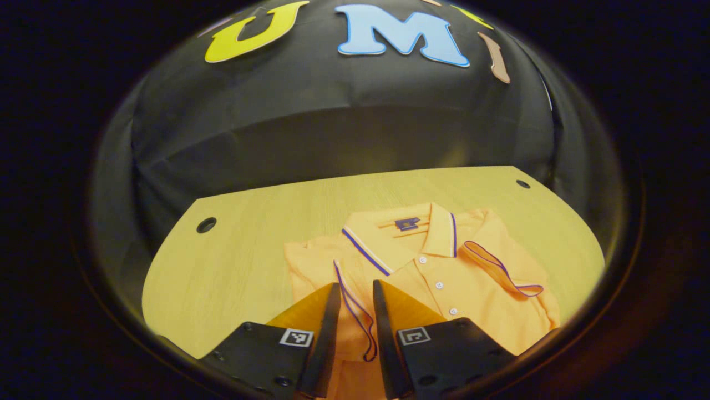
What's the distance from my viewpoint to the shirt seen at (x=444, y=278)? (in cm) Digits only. 17.5
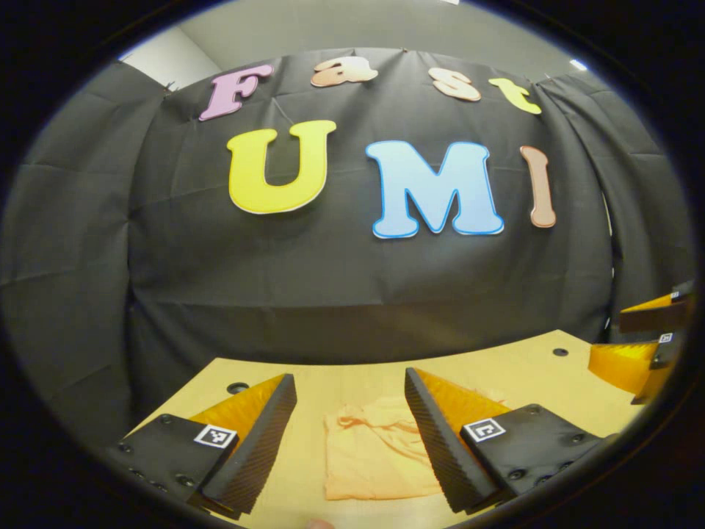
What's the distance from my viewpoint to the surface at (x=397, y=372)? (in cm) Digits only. 54.2
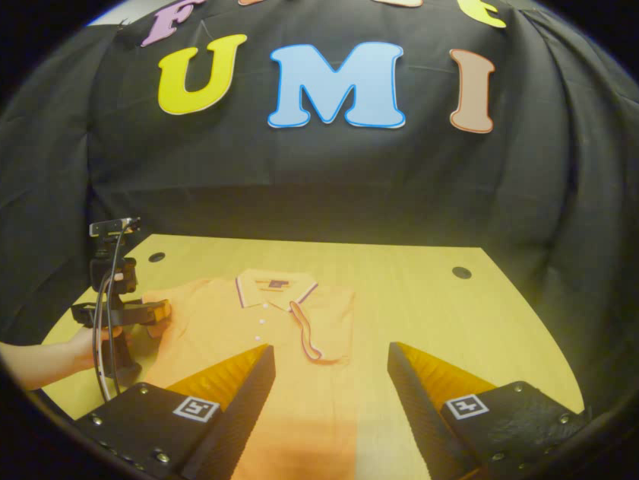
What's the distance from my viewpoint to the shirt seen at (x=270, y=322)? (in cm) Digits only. 40.0
